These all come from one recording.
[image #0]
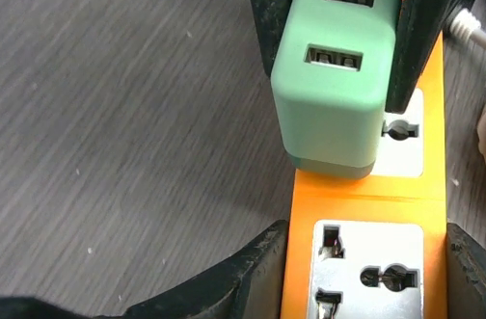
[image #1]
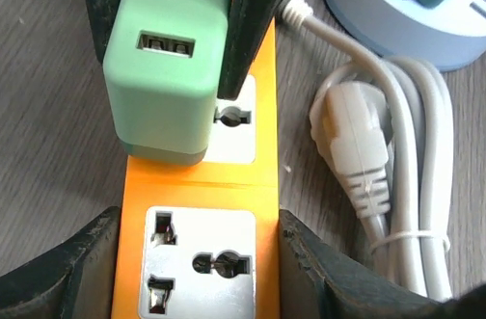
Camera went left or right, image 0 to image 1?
right
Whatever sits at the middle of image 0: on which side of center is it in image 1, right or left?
left
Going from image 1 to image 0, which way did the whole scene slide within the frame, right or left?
right
